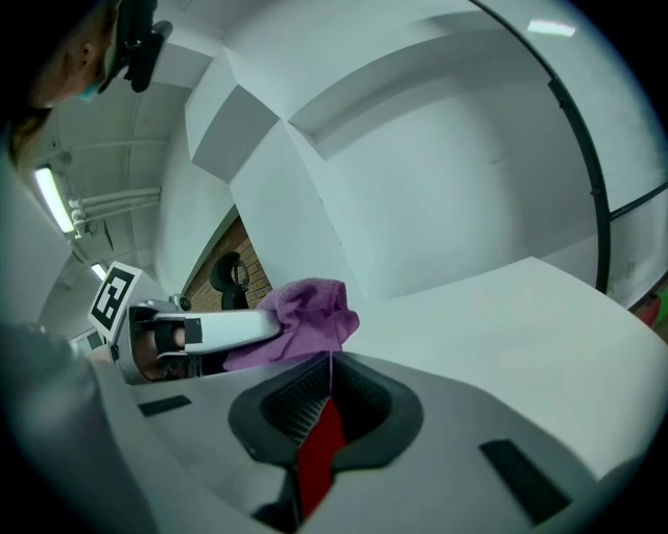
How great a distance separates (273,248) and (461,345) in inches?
24.69

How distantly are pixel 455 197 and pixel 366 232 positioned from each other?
0.34 meters

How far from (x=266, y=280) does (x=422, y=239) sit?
0.90 metres

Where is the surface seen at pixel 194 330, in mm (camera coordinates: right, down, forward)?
(-104, 44, 91)

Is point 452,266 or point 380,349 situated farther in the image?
point 452,266

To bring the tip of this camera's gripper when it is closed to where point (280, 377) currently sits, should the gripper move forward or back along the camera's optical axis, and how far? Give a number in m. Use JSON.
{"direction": "back", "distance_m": 0.038}

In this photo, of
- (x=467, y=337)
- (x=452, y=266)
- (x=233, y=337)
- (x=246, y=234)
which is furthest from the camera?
(x=246, y=234)

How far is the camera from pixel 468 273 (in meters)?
0.47

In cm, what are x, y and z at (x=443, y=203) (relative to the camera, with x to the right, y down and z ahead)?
(36.8, -22.6, 44.8)

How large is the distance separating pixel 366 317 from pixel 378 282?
247 millimetres

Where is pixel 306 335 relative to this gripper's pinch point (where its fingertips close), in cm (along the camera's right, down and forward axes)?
(-1.6, 0.2, 2.0)

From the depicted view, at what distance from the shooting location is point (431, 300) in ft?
1.15

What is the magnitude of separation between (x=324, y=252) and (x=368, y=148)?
424mm

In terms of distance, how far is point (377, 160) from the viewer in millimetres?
491

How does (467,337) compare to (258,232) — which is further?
(258,232)

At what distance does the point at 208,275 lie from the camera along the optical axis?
54.02 inches

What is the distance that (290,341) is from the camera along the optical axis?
0.399ft

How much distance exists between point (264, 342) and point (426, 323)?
0.984 feet

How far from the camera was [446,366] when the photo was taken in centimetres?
17.6

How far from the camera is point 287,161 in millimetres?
452

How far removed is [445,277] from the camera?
1.695 feet

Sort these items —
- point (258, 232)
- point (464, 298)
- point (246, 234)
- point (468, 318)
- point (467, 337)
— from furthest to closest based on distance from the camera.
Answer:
point (246, 234) > point (258, 232) > point (464, 298) > point (468, 318) > point (467, 337)

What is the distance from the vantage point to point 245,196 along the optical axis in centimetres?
58.2

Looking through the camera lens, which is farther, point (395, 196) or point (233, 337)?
point (395, 196)

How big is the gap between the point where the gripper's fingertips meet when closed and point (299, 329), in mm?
30

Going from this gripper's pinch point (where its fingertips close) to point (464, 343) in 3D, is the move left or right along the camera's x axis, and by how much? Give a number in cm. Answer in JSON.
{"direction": "right", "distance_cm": 21.1}

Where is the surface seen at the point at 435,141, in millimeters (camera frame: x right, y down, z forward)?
(341, -436, 386)
